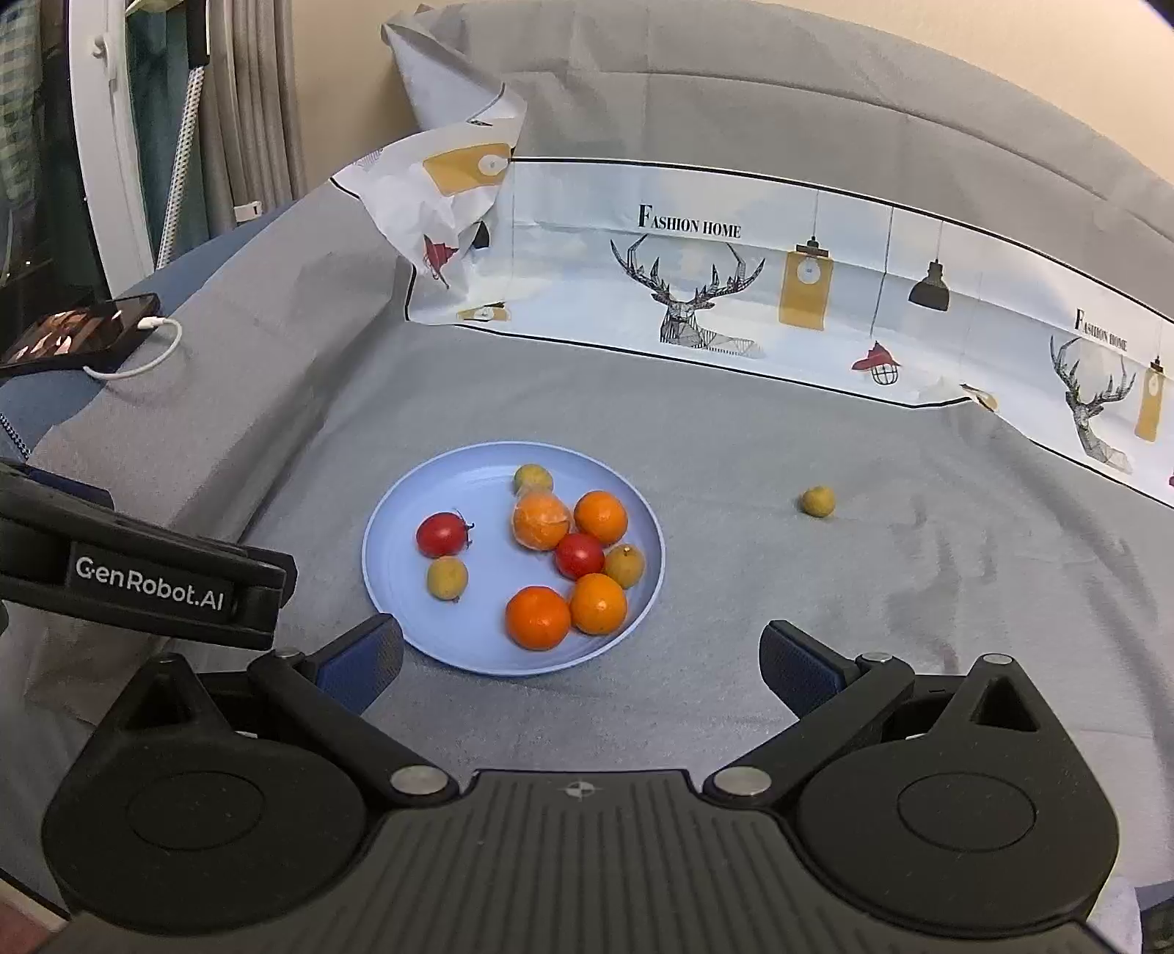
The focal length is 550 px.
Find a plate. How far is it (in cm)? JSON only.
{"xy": [462, 634], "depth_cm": 31.5}
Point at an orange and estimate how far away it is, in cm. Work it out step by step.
Location: (536, 614)
Edges: (514, 595), (560, 641)
Size in pixels = √((560 - 514)² + (641 - 595)²) = 65 px
Real size ≈ 3.7 cm
Distance = focal length × real size / size in pixels = 550 × 3.7 / 65 = 31.3 cm
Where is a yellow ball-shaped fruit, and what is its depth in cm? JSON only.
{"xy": [817, 501], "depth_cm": 40.2}
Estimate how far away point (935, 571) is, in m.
0.366
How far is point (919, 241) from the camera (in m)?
0.522
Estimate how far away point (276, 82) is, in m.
0.674
